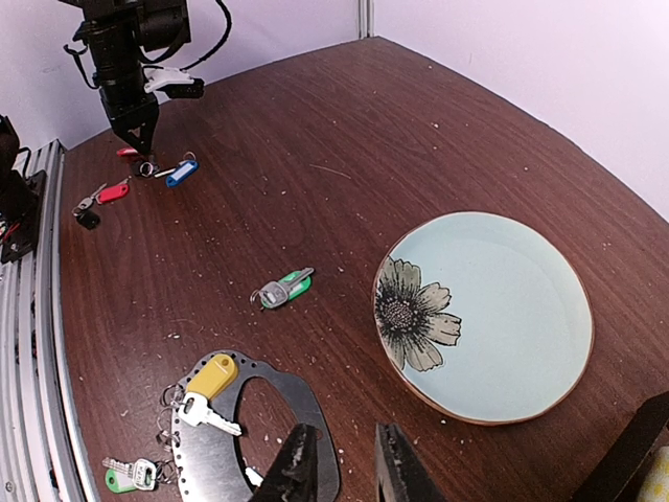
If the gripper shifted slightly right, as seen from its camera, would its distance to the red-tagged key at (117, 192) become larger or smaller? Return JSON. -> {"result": "larger"}
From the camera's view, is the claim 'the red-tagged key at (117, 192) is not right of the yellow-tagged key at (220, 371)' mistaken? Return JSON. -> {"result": "no"}
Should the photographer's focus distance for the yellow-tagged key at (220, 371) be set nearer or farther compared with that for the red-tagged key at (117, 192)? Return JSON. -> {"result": "nearer"}
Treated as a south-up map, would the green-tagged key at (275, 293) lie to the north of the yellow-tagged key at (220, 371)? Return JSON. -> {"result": "no"}
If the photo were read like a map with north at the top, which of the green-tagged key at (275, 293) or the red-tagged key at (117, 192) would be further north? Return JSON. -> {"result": "the red-tagged key"}
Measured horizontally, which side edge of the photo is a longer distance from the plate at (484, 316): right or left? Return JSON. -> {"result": "left"}
